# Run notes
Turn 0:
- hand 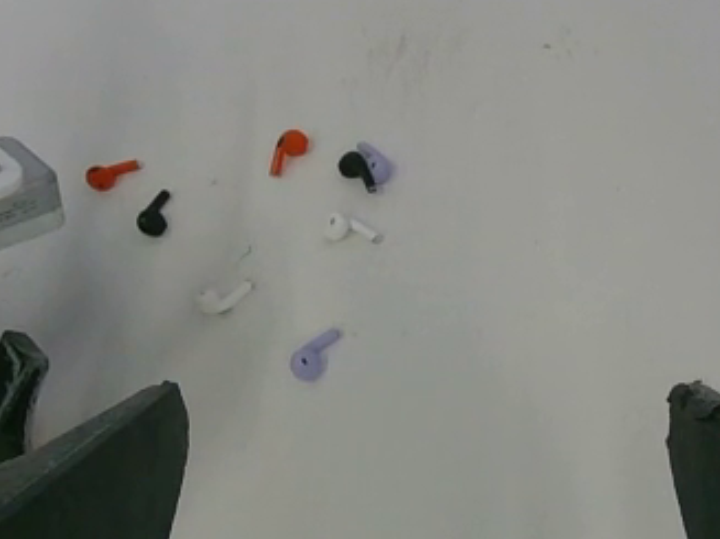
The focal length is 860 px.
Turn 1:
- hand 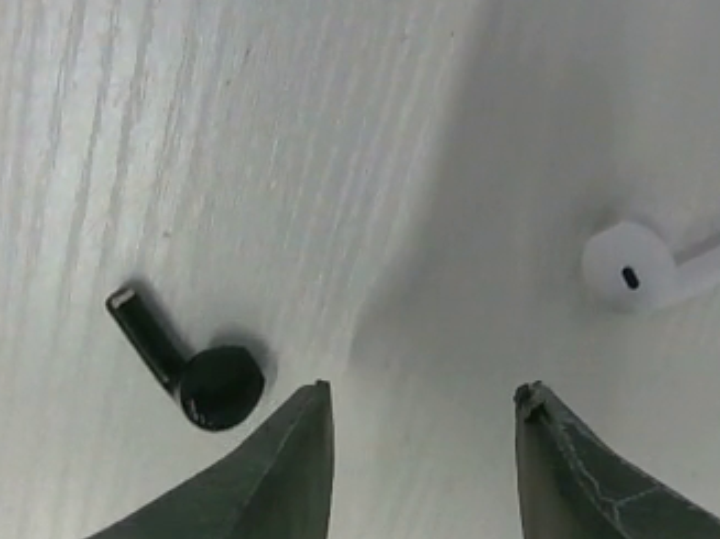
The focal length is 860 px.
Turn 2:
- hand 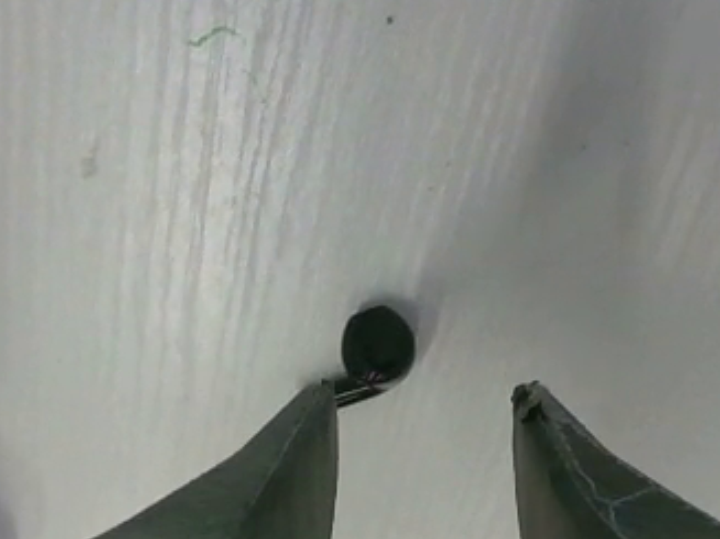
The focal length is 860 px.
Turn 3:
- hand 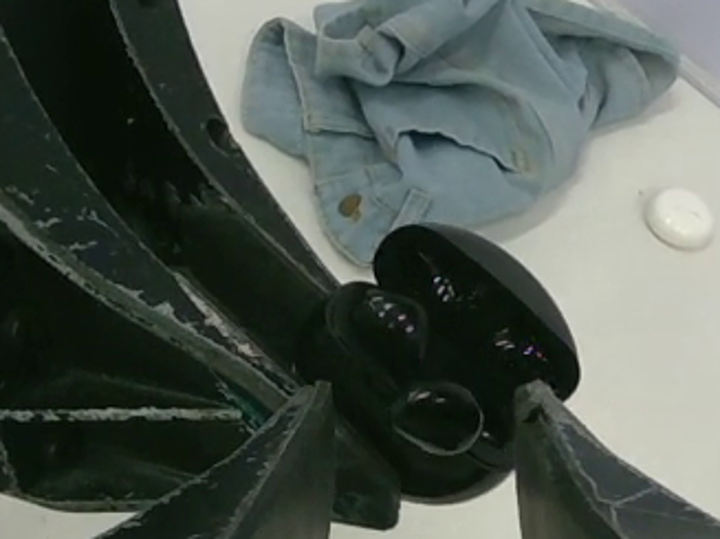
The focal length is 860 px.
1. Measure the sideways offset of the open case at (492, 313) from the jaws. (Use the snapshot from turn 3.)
Approximately 0.013 m to the right.
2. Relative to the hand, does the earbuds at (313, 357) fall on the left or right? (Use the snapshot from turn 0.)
Left.
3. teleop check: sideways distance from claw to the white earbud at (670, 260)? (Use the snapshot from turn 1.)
Just about 0.042 m to the right.
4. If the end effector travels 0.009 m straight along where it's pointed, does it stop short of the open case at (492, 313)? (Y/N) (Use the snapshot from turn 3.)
Y
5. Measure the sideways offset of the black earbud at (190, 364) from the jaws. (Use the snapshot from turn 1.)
Close to 0.044 m to the left.
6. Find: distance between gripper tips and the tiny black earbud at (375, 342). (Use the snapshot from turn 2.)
The fingertips are 0.031 m from the tiny black earbud at (375, 342).
